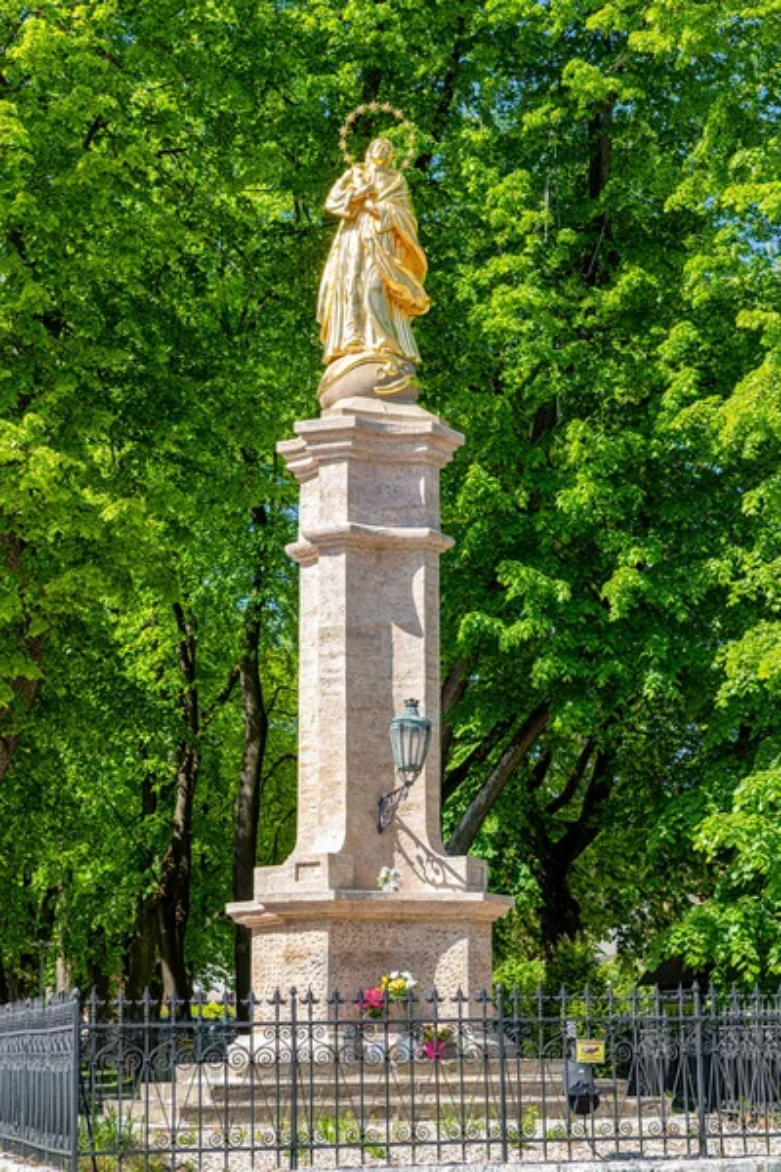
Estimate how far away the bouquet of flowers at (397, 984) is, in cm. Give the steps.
Edges: (378, 986), (416, 986)
True size ≈ 30.0 cm
Size in the image = 416 − 378 = 38 px
Focal length ≈ 1910 px
Depth = focal length × true size / size in the image = 1910 × 30.0 / 38 = 1507.9 cm
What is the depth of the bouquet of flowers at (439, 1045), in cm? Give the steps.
Edges: (437, 1025), (437, 1061)
True size ≈ 27.5 cm
Size in the image = 1061 − 1025 = 36 px
Depth = focal length × true size / size in the image = 1910 × 27.5 / 36 = 1459.0 cm
